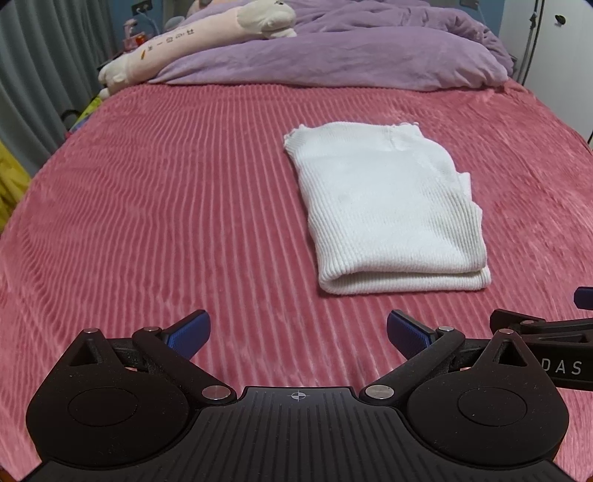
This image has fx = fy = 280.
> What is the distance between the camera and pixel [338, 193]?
~27.6cm.
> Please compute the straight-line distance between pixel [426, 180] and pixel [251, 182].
~22.5cm.
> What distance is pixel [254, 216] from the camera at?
~32.7cm.
